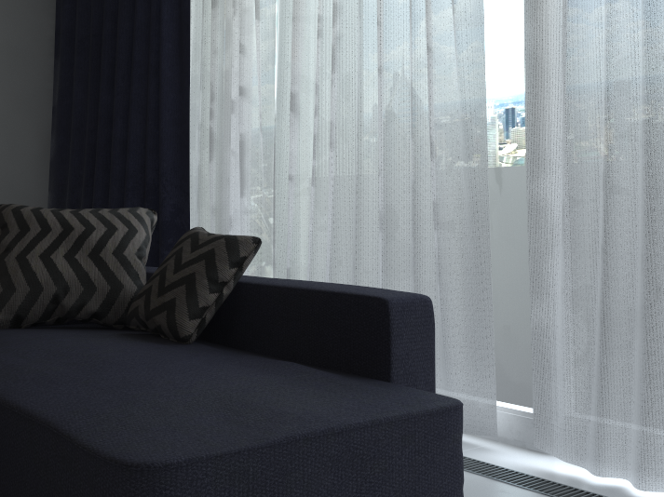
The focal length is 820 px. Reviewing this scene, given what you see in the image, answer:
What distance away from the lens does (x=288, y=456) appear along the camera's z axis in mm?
1550

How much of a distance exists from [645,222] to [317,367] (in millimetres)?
937

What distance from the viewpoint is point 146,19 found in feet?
13.7

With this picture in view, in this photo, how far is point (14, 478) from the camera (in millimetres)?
1708

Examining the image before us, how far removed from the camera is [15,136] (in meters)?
4.91

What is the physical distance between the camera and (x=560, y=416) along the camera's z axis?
243cm

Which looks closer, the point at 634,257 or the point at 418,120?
the point at 634,257

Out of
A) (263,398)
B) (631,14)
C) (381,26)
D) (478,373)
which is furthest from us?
(381,26)

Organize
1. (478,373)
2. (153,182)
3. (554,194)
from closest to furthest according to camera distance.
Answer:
(554,194)
(478,373)
(153,182)

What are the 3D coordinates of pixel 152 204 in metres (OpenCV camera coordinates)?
(-0.91, -0.22, 4.13)

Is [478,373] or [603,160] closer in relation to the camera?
[603,160]

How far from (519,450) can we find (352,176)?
3.70ft

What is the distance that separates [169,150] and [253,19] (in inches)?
31.7

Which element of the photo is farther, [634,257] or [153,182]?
[153,182]

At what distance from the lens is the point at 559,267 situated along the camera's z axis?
2.44m

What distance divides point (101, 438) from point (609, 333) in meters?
1.41

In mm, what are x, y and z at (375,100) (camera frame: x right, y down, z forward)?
(166, -554, 3071)

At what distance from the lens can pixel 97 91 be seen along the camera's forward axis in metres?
4.59

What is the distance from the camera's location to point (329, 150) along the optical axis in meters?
3.27

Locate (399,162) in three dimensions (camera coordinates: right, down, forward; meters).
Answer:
(0.24, -0.31, 2.96)

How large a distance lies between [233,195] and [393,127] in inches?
40.0

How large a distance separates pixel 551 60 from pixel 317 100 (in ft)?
3.56

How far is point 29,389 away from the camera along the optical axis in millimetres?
1829
